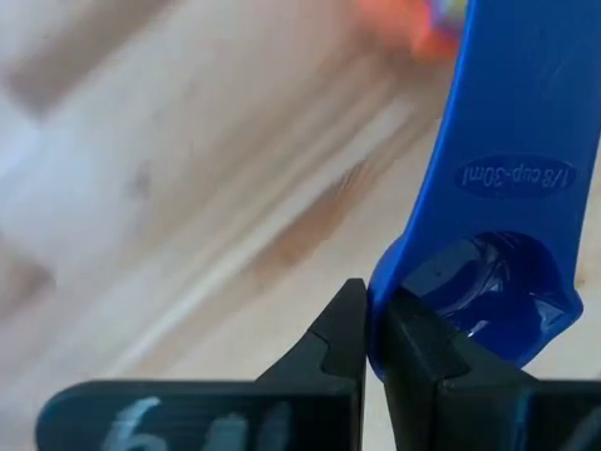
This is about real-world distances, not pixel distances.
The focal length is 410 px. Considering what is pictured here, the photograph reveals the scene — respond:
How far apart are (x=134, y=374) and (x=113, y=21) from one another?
13.9 cm

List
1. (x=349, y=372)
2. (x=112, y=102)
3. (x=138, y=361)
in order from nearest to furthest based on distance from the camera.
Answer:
(x=349, y=372), (x=112, y=102), (x=138, y=361)

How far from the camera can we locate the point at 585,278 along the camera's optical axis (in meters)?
0.195

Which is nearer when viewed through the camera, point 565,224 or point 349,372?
point 349,372

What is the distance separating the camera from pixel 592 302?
0.651ft

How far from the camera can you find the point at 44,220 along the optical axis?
161mm

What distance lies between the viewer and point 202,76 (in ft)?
0.514

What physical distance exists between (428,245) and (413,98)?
0.334ft

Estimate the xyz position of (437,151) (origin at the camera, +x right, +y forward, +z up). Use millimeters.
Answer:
(27, 77, 14)

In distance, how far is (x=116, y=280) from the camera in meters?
0.169

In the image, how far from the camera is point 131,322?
0.569 ft

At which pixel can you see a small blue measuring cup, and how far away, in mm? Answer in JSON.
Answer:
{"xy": [522, 148], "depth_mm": 77}

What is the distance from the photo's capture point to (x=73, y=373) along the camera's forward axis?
0.575 ft

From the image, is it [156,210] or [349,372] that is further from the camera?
[156,210]

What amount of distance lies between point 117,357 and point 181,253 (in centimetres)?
5.2

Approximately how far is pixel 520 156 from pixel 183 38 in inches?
5.01

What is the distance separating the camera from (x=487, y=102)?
7.3cm

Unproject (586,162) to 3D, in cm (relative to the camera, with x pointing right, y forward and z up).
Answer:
(5.9, 7.9, 1.3)
